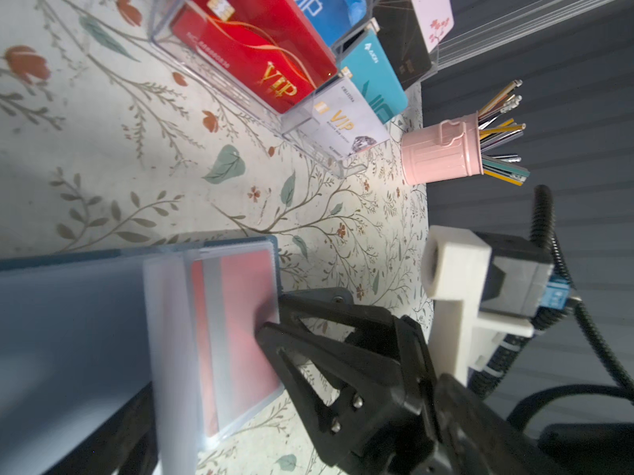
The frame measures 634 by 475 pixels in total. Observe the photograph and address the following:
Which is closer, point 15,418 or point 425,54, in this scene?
point 15,418

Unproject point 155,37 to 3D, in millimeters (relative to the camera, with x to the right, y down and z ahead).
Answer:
(-82, -95, 131)

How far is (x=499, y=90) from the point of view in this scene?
61.5cm

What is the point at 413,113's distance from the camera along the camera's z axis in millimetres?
566

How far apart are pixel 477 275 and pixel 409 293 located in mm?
370

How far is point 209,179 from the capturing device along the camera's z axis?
154 millimetres

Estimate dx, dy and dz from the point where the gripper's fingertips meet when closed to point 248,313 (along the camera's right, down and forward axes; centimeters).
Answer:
(-3.5, -0.8, 6.4)

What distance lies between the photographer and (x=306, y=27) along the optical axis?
149mm

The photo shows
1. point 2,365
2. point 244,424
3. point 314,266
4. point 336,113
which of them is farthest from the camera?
point 314,266

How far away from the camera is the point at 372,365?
138 millimetres

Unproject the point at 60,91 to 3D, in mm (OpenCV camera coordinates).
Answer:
(-101, -54, 99)

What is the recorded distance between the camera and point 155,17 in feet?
0.431

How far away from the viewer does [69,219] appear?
0.100m

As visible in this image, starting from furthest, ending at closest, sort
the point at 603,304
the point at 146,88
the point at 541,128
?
the point at 541,128 > the point at 603,304 > the point at 146,88

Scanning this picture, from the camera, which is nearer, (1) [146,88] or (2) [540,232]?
(1) [146,88]

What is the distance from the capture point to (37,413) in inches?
3.37

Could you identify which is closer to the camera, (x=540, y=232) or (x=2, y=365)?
(x=2, y=365)

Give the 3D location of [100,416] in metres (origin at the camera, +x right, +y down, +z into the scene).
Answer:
(-0.086, 0.067, 0.100)

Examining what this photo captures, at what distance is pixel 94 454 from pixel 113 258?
72 millimetres

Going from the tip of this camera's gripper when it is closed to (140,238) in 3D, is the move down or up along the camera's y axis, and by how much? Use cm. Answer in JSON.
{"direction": "up", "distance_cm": 5.0}

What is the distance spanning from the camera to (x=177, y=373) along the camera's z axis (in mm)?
99

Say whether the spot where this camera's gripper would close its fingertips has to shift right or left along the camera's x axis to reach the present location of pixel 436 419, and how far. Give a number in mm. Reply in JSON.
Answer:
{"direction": "right", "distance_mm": 65}

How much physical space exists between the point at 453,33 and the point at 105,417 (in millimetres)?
816

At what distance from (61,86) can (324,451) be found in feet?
0.671

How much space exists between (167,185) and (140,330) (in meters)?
0.067

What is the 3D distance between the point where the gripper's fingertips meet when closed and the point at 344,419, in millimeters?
70

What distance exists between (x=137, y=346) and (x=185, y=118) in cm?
11.1
